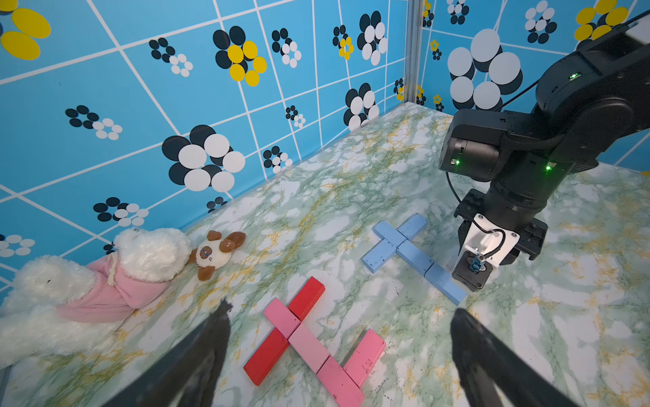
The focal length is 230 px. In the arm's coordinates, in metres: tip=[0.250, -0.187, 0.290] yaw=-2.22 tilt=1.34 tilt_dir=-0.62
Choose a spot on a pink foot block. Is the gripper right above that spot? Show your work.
Pink foot block: pixel (364, 358)
Where the gripper would land: below the picture
Gap right in the picture ≈ 0.003 m
Gap up in the picture ≈ 0.060 m
Picture right, in the arm's axes = (cos(yaw), sin(yaw)) = (cos(-2.22), sin(-2.22)) = (-0.605, -0.797)
Picture up, in the arm's axes = (-sin(yaw), cos(yaw)) = (0.797, -0.605)
Move = gap right × picture right + gap up × picture up = 0.003 × (-0.605, -0.797) + 0.060 × (0.797, -0.605) = (0.046, -0.039) m
Goal = tip + move = (0.250, -0.187) + (0.046, -0.039) = (0.296, -0.226) m
Distance to move = √(0.046² + (-0.039)²) = 0.060 m
Lined up (within 0.02 m)? 0.060 ≥ 0.02, so no
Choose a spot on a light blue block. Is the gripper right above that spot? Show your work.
Light blue block: pixel (416, 257)
Where the gripper would land: below the picture
Gap right in the picture ≈ 0.109 m
Gap up in the picture ≈ 0.197 m
Picture right, in the arm's axes = (cos(yaw), sin(yaw)) = (cos(-2.22), sin(-2.22)) = (-0.605, -0.797)
Picture up, in the arm's axes = (-sin(yaw), cos(yaw)) = (0.797, -0.605)
Move = gap right × picture right + gap up × picture up = 0.109 × (-0.605, -0.797) + 0.197 × (0.797, -0.605) = (0.091, -0.206) m
Goal = tip + move = (0.250, -0.187) + (0.091, -0.206) = (0.341, -0.393) m
Distance to move = √(0.091² + (-0.206)²) = 0.225 m
Lined up (within 0.02 m)? 0.225 ≥ 0.02, so no
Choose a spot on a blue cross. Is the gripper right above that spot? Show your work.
Blue cross: pixel (396, 243)
Where the gripper would land: below the picture
Gap right in the picture ≈ 0.081 m
Gap up in the picture ≈ 0.228 m
Picture right, in the arm's axes = (cos(yaw), sin(yaw)) = (cos(-2.22), sin(-2.22)) = (-0.605, -0.797)
Picture up, in the arm's axes = (-sin(yaw), cos(yaw)) = (0.797, -0.605)
Move = gap right × picture right + gap up × picture up = 0.081 × (-0.605, -0.797) + 0.228 × (0.797, -0.605) = (0.133, -0.202) m
Goal = tip + move = (0.250, -0.187) + (0.133, -0.202) = (0.383, -0.389) m
Distance to move = √(0.133² + (-0.202)²) = 0.242 m
Lined up (within 0.02 m)? 0.242 ≥ 0.02, so no
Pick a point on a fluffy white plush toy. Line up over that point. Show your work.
Fluffy white plush toy: pixel (68, 303)
Where the gripper would land: below the picture
Gap right in the picture ≈ -0.386 m
Gap up in the picture ≈ 0.105 m
Picture right, in the arm's axes = (cos(yaw), sin(yaw)) = (cos(-2.22), sin(-2.22)) = (-0.605, -0.797)
Picture up, in the arm's axes = (-sin(yaw), cos(yaw)) = (0.797, -0.605)
Move = gap right × picture right + gap up × picture up = -0.386 × (-0.605, -0.797) + 0.105 × (0.797, -0.605) = (0.317, 0.244) m
Goal = tip + move = (0.250, -0.187) + (0.317, 0.244) = (0.567, 0.057) m
Distance to move = √(0.317² + 0.244²) = 0.400 m
Lined up before the move (within 0.02 m)? 0.400 ≥ 0.02, so no
